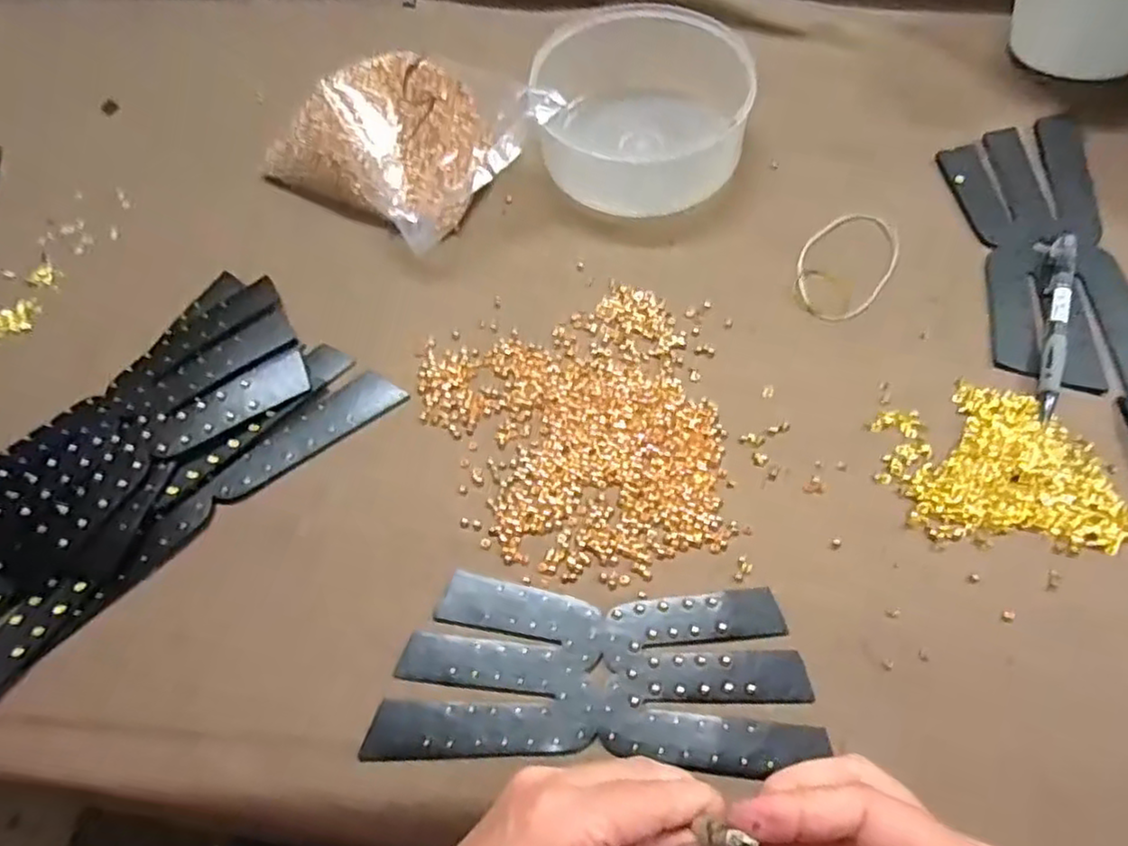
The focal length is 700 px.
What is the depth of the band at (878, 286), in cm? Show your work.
Edge pixels: (846, 213), (846, 322)
Physical size ≈ 6.8 cm
Apparent size = 322 - 213 = 109 px
Distance from the camera = focal length * physical size / apparent size = 700 * 6.8 / 109 = 43.7 cm
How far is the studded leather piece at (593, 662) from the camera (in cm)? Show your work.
Edge pixels: (370, 727), (832, 748)
Physical size ≈ 22.4 cm
Apparent size = sqrt((832 - 370)^2 + (748 - 727)^2) = 462 px
Distance from the camera = focal length * physical size / apparent size = 700 * 22.4 / 462 = 33.9 cm
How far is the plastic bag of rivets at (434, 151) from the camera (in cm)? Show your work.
Edge pixels: (264, 176), (568, 103)
Physical size ≈ 20.8 cm
Apparent size = sqrt((568 - 264)^2 + (176 - 103)^2) = 313 px
Distance from the camera = focal length * physical size / apparent size = 700 * 20.8 / 313 = 46.5 cm
